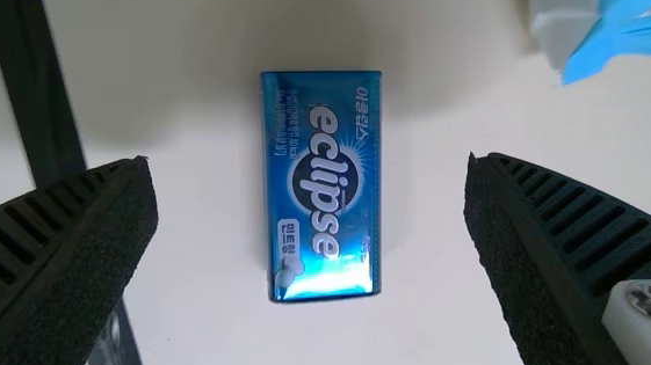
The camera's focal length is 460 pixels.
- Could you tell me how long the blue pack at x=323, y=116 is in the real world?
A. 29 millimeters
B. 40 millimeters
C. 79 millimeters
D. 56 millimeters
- C
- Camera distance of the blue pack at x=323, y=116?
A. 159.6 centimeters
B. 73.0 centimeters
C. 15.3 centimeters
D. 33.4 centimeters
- C
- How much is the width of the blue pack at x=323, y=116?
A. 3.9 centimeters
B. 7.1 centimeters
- A
